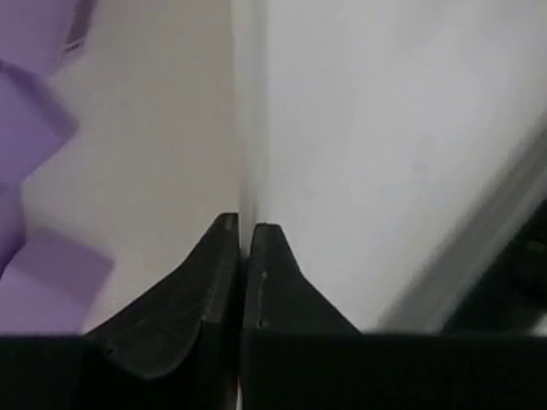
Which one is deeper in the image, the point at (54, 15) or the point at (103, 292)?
The point at (103, 292)
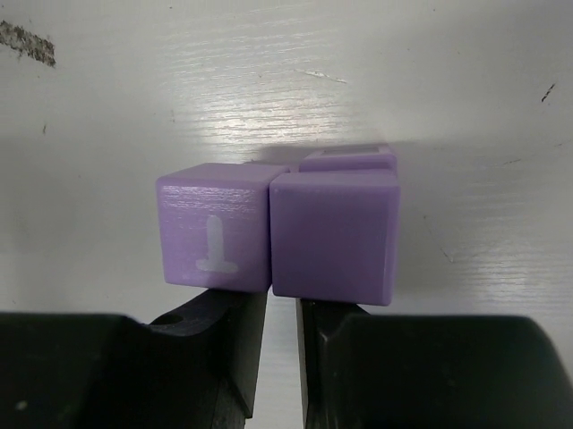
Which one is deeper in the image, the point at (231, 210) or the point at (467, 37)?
The point at (467, 37)
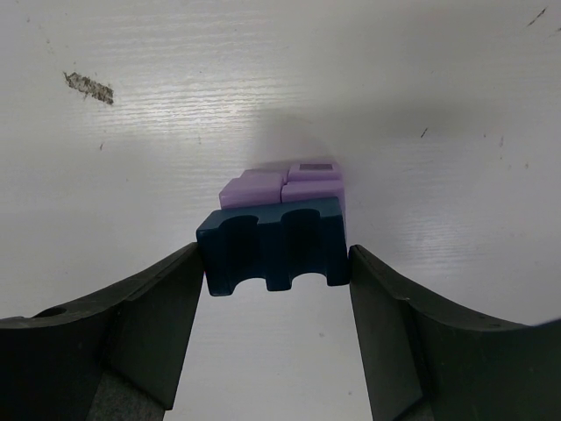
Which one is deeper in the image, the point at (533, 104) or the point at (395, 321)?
The point at (533, 104)
